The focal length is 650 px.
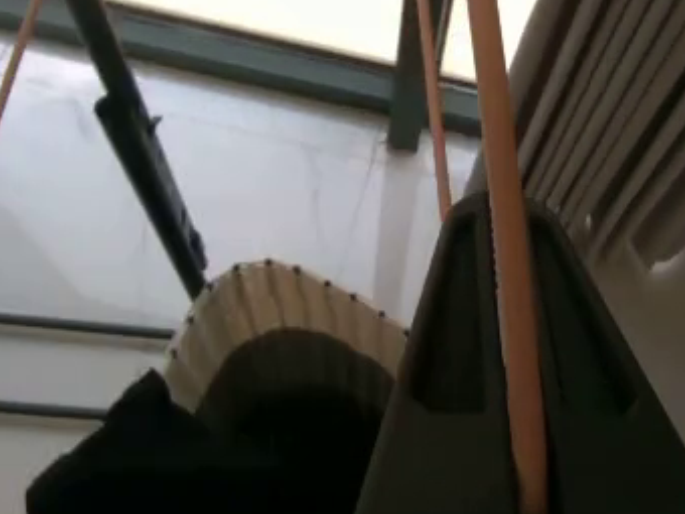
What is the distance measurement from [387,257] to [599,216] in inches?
15.18

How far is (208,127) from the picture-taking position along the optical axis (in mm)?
1245

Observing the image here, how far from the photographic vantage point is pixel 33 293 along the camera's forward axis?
1108 mm

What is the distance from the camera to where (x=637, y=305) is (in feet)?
3.712

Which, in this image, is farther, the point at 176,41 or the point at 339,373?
the point at 176,41

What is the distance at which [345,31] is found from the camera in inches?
49.26

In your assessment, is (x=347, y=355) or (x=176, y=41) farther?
(x=176, y=41)

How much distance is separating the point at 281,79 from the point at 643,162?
68.5cm

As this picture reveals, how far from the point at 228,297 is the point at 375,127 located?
61.1cm

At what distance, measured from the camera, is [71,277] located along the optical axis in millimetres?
1117

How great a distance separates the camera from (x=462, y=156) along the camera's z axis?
4.145ft

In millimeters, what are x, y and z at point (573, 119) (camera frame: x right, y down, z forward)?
(333, -199, 900)

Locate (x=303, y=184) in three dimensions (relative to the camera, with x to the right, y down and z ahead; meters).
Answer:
(-0.068, -0.134, 1.217)

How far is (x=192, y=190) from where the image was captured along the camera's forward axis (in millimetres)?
1232

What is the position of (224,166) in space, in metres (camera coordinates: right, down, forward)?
(-0.209, -0.166, 1.224)

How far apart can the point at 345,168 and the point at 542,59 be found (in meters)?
0.469

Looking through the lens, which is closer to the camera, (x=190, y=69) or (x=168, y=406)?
(x=168, y=406)

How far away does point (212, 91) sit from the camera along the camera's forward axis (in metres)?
1.275

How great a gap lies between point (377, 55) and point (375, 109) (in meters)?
0.107

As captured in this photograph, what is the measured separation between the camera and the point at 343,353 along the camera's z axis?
2.706ft

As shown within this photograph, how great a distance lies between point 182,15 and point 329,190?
1.493ft
